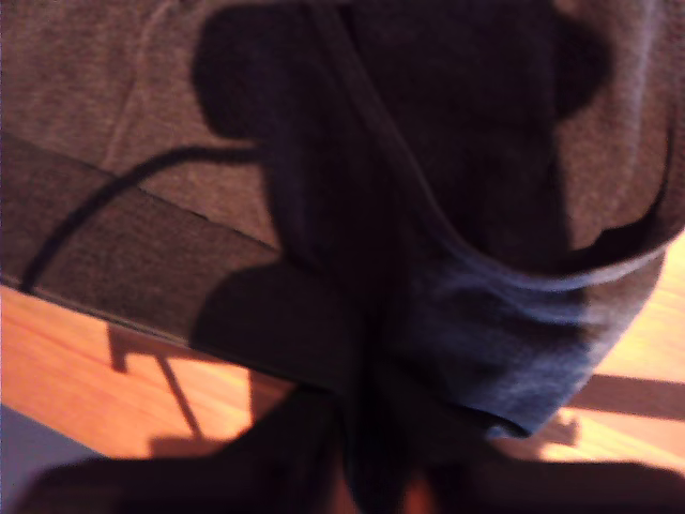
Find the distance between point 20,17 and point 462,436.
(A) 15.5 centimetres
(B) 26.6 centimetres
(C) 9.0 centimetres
A
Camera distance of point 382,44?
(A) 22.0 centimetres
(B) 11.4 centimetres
B
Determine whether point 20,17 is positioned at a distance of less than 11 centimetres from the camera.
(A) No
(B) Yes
A
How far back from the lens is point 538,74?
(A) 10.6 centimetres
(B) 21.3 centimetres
A
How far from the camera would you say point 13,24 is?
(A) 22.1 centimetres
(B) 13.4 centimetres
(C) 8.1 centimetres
B
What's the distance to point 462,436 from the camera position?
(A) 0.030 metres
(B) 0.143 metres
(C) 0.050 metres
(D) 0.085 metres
D
